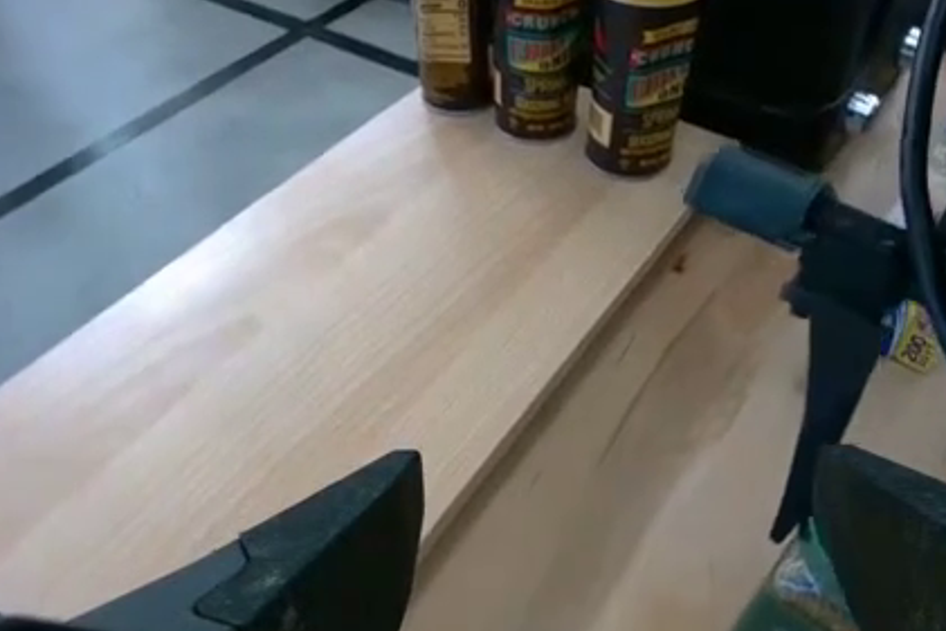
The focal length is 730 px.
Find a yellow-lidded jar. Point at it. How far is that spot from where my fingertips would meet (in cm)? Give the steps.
Where the fingertips would meet: pixel (612, 478), depth ≈ 11.0 cm
Yellow-lidded jar: pixel (646, 120), depth ≈ 38.2 cm
Ahead = object depth - fingertip depth = 38.2 - 11.0 = 27.2 cm
Right of the fingertips ≈ 4.3 cm
Down from the fingertips ≈ -14.0 cm
Straight-line distance = √(ahead² + right² + down²) = √(27.2² + 4.3² + (-14.0)²) = 30.9 cm
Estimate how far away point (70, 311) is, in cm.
152.1
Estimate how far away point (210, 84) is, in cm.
209.9
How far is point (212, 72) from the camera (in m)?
2.146
